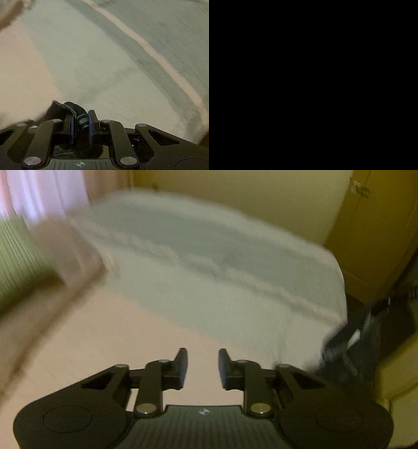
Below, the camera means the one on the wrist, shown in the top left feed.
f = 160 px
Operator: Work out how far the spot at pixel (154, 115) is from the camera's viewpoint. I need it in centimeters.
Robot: 34.9 cm
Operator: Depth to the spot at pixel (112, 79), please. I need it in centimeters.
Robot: 41.4 cm
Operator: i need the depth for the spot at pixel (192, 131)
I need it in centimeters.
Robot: 31.0 cm
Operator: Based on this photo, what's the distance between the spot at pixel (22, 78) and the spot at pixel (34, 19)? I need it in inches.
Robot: 11.8 in
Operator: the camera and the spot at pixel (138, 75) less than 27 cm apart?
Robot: No
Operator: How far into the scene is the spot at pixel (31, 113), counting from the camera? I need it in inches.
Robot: 17.8 in
